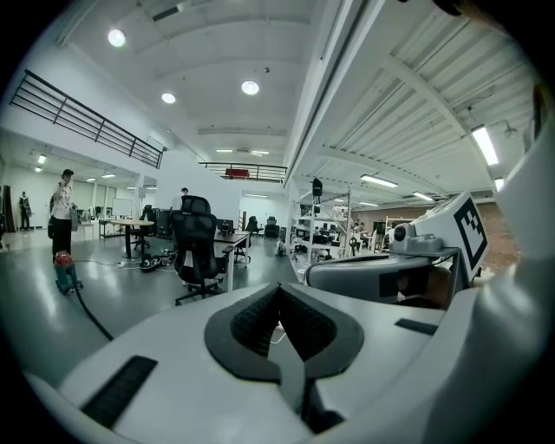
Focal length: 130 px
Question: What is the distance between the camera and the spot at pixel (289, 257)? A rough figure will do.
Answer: 12 feet

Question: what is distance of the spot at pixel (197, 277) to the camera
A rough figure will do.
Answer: 4 feet

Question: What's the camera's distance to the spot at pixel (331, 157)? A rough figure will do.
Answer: 8 feet

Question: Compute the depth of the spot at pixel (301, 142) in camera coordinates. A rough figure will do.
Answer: 8 feet

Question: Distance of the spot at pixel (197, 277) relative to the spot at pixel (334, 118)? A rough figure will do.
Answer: 8 feet

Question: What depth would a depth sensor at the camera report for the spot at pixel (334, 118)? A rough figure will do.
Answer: 4 feet

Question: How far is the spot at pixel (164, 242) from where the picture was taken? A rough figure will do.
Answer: 12 feet

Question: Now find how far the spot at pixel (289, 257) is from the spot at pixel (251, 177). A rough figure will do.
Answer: 16 feet

